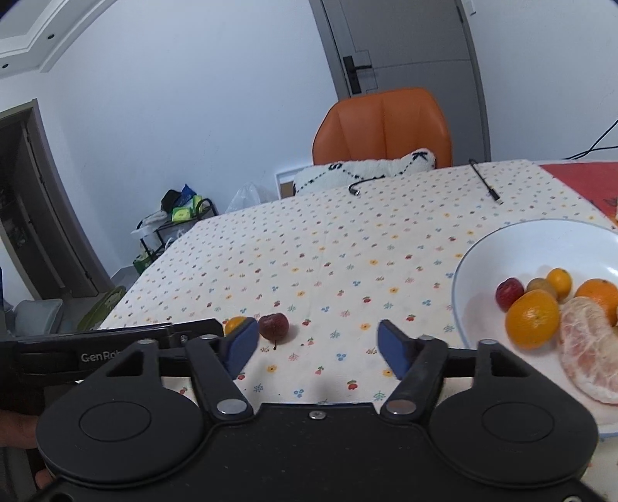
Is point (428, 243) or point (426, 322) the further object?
point (428, 243)

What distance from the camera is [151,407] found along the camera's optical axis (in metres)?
0.050

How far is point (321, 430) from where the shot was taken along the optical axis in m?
0.051

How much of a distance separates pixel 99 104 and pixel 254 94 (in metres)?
1.353

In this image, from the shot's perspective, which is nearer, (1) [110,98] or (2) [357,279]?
(2) [357,279]

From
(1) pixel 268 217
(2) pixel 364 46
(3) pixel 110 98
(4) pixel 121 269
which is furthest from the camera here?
(4) pixel 121 269

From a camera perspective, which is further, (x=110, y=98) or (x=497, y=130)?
(x=110, y=98)

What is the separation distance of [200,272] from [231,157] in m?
1.547

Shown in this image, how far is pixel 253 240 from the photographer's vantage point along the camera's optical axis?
0.425 meters

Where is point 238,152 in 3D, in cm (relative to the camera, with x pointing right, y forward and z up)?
(-50.1, 171.0, 64.9)

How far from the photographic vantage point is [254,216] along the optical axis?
52.6 centimetres

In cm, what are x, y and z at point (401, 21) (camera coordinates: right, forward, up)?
(46.9, 117.5, 130.9)

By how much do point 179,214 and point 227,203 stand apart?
1.125ft

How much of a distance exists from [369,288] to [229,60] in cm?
175.6

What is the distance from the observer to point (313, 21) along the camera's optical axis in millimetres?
1239

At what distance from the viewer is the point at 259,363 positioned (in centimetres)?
21.6

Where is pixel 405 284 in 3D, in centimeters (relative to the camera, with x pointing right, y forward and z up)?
(7.9, 25.3, -2.7)

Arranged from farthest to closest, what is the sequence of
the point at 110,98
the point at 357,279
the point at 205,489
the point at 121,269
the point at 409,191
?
the point at 121,269
the point at 110,98
the point at 409,191
the point at 357,279
the point at 205,489

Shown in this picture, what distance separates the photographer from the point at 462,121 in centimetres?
143.9

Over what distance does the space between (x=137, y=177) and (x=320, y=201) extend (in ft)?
6.607

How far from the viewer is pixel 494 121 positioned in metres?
1.305

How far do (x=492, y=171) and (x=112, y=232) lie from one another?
9.162 ft

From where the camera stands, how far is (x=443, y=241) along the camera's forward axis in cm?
29.4
